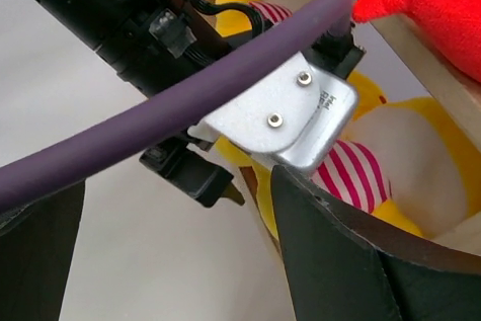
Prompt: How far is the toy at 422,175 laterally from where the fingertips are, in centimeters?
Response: The side offset from the fingertips to the toy at 422,175 works out to 15.6 centimeters right.

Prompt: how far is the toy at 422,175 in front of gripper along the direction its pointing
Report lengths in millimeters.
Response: Only counting the approach direction, the toy at 422,175 is forward of the fingertip plane by 54 millimeters.

